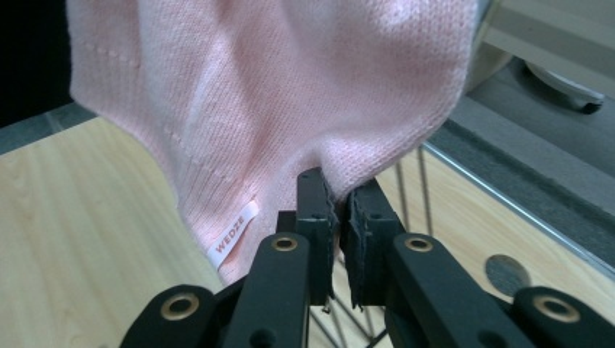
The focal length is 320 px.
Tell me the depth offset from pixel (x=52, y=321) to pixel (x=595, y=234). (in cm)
73.1 centimetres
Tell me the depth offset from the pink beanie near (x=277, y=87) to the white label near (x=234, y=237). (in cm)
3.4 centimetres
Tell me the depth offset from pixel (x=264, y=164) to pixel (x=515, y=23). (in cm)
93.4 centimetres
